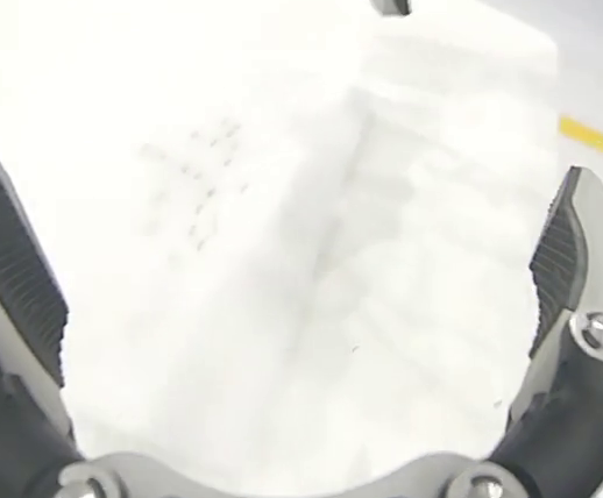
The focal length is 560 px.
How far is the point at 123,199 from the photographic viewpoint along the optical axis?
1.087ft

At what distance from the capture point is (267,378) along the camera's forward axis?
0.991 feet

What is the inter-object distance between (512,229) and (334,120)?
15.7 cm

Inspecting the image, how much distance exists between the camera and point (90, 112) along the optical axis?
14.19 inches

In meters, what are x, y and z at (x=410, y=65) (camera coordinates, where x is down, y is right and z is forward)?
(-0.169, 0.102, 0.499)

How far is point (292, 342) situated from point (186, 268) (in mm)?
72

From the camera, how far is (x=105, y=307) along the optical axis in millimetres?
295

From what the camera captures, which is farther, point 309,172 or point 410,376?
point 309,172

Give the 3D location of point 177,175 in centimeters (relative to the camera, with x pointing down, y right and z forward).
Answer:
(-4.7, -7.9, 35.1)

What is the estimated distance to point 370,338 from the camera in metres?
0.335

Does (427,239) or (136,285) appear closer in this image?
(136,285)

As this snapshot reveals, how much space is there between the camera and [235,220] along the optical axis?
0.346 metres

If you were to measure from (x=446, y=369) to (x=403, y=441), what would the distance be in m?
0.053

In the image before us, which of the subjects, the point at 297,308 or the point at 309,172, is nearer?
the point at 297,308

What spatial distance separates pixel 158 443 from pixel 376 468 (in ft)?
0.353

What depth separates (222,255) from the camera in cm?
33.0

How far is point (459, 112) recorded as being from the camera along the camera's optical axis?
0.482m

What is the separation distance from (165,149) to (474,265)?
223 mm

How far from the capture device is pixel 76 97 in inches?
14.33

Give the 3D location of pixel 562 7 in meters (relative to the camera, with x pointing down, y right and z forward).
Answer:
(-1.035, 1.142, 2.261)

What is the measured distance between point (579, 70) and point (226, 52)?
199.9cm
